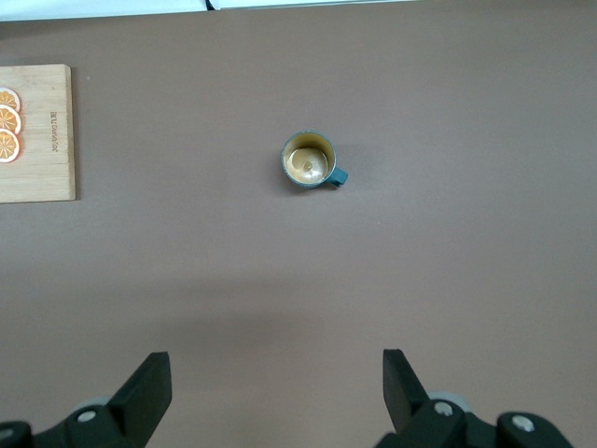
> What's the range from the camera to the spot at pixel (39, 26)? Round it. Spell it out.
sixty-five centimetres
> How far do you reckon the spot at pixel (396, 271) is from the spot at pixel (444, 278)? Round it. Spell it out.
eight centimetres
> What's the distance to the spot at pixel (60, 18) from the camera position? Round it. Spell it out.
sixty-five centimetres
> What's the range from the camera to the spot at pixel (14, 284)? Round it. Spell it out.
sixty-five centimetres
